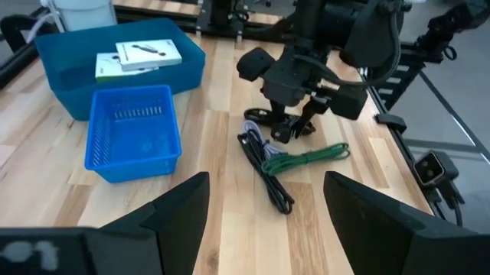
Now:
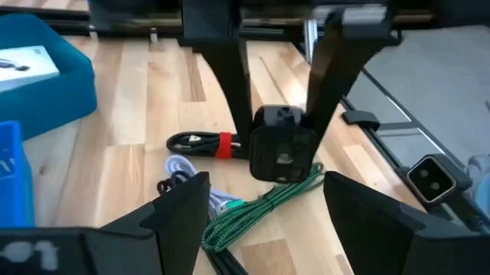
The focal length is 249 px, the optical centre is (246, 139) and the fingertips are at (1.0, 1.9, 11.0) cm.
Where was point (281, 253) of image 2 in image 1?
[307, 190]
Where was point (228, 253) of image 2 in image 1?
[275, 178]
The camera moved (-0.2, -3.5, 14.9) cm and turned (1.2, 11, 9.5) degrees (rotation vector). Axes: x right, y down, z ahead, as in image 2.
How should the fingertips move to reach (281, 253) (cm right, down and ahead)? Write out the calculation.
In image 1: (307, 190)
Lens distortion: small
With the camera's turn undone = (307, 190) rotated by (-1.2, -11, -9.5) degrees = (266, 187)
Shift in y = 187 - 253 = -66 px
Pixels from centre = 187 - 139 = 48 px
Depth = (focal length * move down - pixels from centre * move ahead) / shift = (249 * (-3.5) - 48 * 14.9) / (-66) = (-871.5 - 715.2) / (-66) = -1586.7 / (-66) = 24.0 cm
Right of the camera ~ 3.4 cm
Down from the camera ~ 11.2 cm
From the fingertips = (right, down, depth) - fingertips = (3.4, 11.2, 24.0) - (1.0, 1.9, 11.0) = (2.4, 9.3, 13.0) cm
Between the fingers? no
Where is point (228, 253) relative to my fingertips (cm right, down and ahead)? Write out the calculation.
In image 1: (275, 178)
Lens distortion: small
With the camera's turn undone = (275, 178) rotated by (-1.2, -11, -9.5) degrees = (234, 182)
Shift in y = 182 - 253 = -71 px
Pixels from centre = 182 - 139 = 43 px
Depth = (focal length * move down - pixels from centre * move ahead) / shift = (249 * (-3.5) - 43 * 14.9) / (-71) = (-871.5 - 640.7) / (-71) = -1512.2 / (-71) = 21.3 cm
Right of the camera = (x - centre x) * depth / focal length = (228 - 246) * 21.3 / 249 = -1.5 cm
Down from the camera = (y - centre y) * depth / focal length = (253 - 139) * 21.3 / 249 = 9.8 cm
From the fingertips = (right, down, depth) - fingertips = (-1.5, 9.8, 21.3) - (1.0, 1.9, 11.0) = (-2.5, 7.9, 10.3) cm
Between the fingers? no
